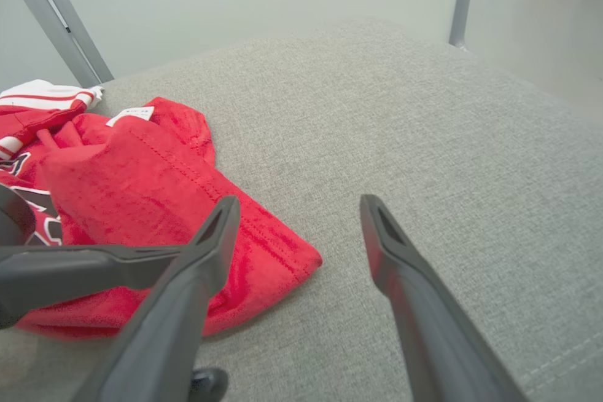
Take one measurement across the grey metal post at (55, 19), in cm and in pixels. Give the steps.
Physical size ≈ 7.6 cm
Opposite edges: (42, 28), (73, 8)
Size in the image = √((73 − 42)² + (28 − 8)²) = 37 px
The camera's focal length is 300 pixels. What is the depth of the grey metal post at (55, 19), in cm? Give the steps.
Distance = focal length × physical size / size in the image = 300 × 7.6 / 37 = 61.6 cm
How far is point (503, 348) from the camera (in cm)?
13.8
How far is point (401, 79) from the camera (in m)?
0.285
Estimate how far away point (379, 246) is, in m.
0.082
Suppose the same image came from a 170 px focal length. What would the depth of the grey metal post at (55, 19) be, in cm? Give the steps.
Distance = focal length × physical size / size in the image = 170 × 7.6 / 37 = 34.9 cm
